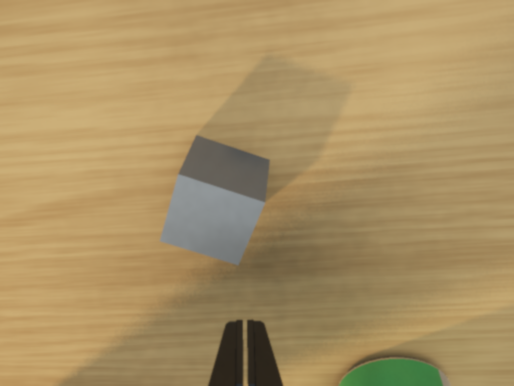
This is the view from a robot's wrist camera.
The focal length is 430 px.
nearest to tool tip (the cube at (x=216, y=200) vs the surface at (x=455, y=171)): The cube at (x=216, y=200).
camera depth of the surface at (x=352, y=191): 18.8 cm.
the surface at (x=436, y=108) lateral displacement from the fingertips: Right: 7.5 cm.
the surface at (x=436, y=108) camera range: 16.5 cm.
